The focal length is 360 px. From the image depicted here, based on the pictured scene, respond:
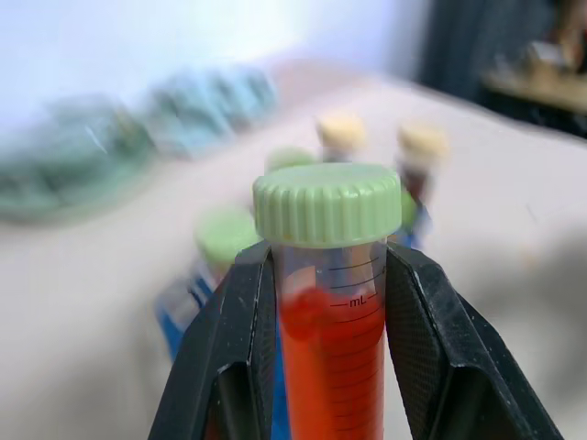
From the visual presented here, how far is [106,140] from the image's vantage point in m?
0.408

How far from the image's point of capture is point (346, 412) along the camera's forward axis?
94 mm

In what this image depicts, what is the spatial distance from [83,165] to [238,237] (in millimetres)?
295

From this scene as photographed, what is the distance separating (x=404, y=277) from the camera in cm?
7.9

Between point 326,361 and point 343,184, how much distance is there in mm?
44

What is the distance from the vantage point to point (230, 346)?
6.0 cm

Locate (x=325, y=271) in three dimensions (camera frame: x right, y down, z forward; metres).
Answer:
(0.007, 0.011, 0.079)

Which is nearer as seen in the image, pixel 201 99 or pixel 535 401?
pixel 535 401

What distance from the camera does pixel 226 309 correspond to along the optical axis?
0.226 ft

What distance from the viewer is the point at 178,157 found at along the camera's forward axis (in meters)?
0.473

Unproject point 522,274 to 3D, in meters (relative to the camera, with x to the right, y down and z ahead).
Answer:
(0.201, 0.048, 0.317)

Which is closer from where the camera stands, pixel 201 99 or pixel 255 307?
pixel 255 307

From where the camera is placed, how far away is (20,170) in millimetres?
385

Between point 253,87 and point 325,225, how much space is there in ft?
1.799

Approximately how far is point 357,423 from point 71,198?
394 millimetres

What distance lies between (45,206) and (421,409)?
0.420 m

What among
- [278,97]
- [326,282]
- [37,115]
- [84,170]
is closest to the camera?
[326,282]

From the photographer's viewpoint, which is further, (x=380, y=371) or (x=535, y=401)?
(x=380, y=371)

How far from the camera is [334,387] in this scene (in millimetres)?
90

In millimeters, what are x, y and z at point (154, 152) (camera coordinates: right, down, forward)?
(-187, -91, 480)

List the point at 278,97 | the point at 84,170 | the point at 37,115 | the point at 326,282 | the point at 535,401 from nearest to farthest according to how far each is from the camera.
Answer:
the point at 535,401
the point at 326,282
the point at 84,170
the point at 37,115
the point at 278,97

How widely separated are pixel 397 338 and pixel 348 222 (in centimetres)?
3.2

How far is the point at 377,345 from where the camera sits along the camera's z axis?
0.294ft
